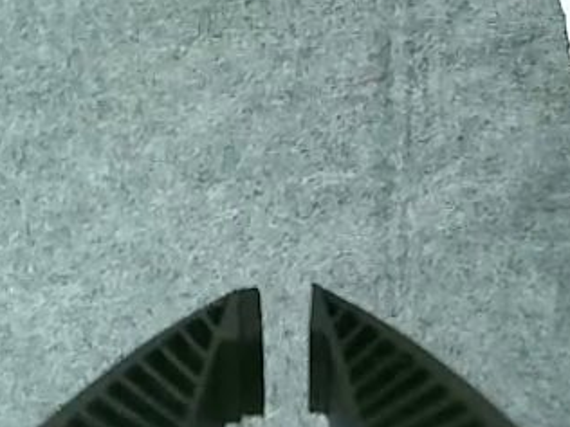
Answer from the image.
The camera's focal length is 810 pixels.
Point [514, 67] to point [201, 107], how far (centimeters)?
It comes to 10.7 cm.
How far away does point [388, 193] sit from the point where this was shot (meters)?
About 0.253 m.
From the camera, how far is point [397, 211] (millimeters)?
Looks like 251 mm.
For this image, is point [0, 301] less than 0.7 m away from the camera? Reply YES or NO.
YES
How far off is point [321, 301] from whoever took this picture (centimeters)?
Point [321, 301] sits about 13.3 cm away.
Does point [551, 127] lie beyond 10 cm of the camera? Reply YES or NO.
YES
